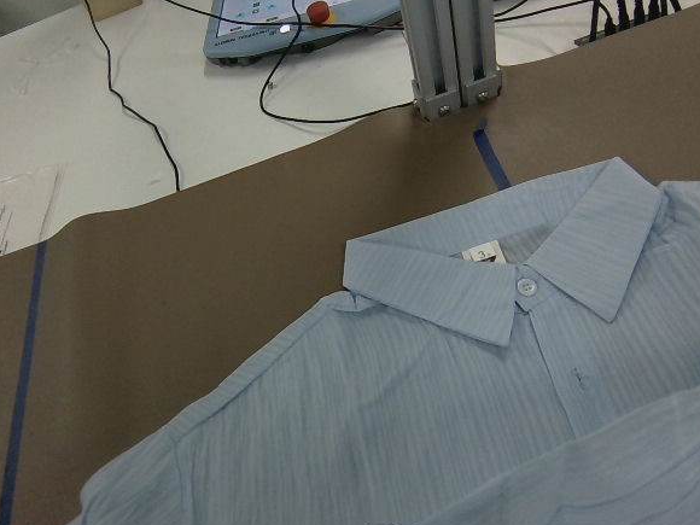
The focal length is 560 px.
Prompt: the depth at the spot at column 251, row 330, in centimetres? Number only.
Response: 39.9

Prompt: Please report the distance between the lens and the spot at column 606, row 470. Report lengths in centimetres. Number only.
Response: 25.7

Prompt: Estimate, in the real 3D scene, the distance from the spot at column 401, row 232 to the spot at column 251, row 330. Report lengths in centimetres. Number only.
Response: 13.0

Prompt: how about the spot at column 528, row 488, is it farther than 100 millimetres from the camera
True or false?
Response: true

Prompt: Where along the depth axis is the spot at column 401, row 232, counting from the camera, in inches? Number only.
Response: 16.3

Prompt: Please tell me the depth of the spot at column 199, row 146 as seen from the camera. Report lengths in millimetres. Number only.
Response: 702

